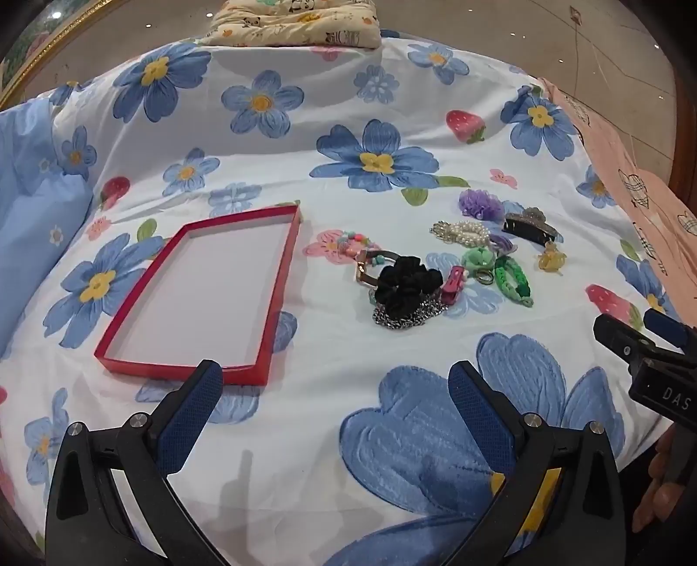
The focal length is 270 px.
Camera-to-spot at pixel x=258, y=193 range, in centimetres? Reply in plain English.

The range from the camera to the spot at pixel x=258, y=193 is 48 cm.

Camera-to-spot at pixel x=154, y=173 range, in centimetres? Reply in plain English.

The range from the camera to the spot at pixel x=154, y=173 is 51 cm.

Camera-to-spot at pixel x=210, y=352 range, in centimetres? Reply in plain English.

The range from the camera to the spot at pixel x=210, y=352 is 23 cm.

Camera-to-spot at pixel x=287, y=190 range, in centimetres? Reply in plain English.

The range from the camera to the spot at pixel x=287, y=190 is 48 cm.

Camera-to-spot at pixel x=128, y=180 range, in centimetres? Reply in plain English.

The range from the camera to the spot at pixel x=128, y=180 is 50 cm.

